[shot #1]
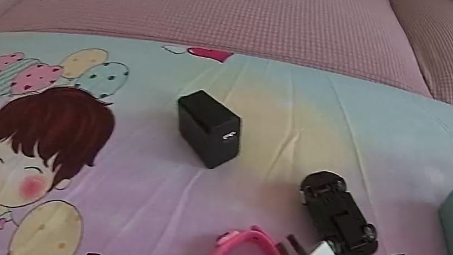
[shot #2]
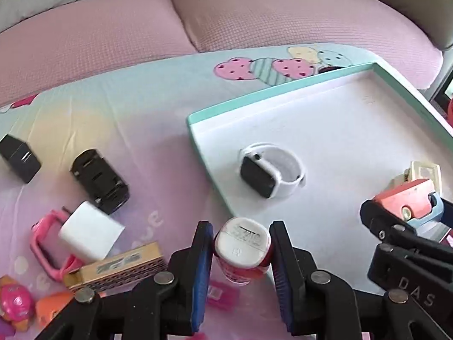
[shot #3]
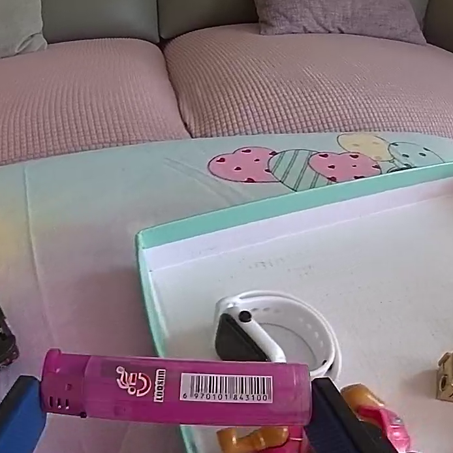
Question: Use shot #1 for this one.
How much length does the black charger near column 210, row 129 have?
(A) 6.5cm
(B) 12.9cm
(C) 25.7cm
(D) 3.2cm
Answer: A

